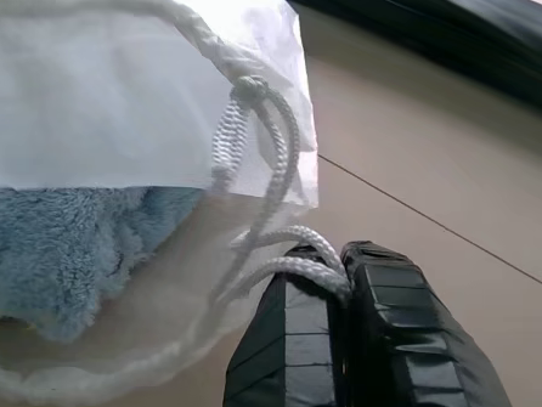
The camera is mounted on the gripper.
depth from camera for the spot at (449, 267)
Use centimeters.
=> 20.6 cm
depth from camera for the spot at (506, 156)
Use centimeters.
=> 26.8 cm
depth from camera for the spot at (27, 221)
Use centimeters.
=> 12.0 cm
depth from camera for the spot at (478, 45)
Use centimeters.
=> 31.4 cm
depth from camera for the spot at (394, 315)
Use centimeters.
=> 6.6 cm
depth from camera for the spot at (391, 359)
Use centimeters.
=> 6.1 cm
